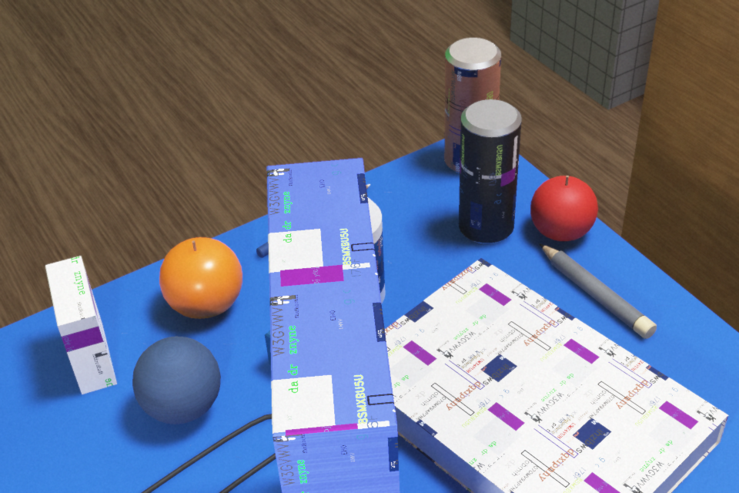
Under 60 cm from the camera, the book at <537, 397>? (Y/N)

N.

Work out how far the marker at <600, 293> is from the camera's viewpoint. Round it.

93 cm.

Which one's nearer, the ball at <176, 380> or pixel <122, 320>?

The ball at <176, 380>.

